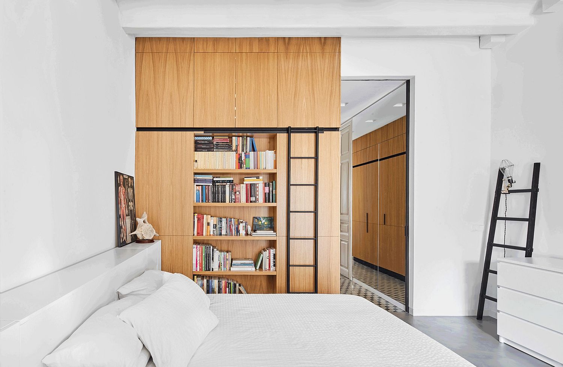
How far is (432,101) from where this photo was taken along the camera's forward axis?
3.88 m

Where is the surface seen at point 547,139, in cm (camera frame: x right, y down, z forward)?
(250, -41, 321)

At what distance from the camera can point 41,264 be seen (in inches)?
73.5

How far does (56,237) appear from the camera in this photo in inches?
79.7

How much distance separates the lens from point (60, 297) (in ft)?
4.66

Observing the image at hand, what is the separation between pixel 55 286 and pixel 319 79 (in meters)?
3.01

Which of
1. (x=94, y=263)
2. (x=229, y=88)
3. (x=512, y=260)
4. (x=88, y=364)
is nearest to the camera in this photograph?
(x=88, y=364)

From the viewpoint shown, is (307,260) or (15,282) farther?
(307,260)

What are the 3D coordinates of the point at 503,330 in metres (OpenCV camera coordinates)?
(2.00, 1.32, 3.08)

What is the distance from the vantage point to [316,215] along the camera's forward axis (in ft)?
11.8

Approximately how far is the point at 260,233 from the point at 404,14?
104 inches

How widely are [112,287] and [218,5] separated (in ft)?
8.95

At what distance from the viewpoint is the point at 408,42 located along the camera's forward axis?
384 centimetres

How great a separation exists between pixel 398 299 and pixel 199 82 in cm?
350

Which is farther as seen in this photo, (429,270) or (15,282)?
(429,270)

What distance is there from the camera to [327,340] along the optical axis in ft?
5.75

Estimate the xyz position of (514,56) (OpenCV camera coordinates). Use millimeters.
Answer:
(2450, -1329, 3586)

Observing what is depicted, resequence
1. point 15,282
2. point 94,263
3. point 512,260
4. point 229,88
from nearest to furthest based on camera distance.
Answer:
point 15,282
point 94,263
point 512,260
point 229,88

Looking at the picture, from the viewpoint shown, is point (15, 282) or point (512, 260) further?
point (512, 260)

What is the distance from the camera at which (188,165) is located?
3605 millimetres

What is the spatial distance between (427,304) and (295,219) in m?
1.78

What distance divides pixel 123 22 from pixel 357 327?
3.35 m

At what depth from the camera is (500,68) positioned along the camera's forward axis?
3.76m
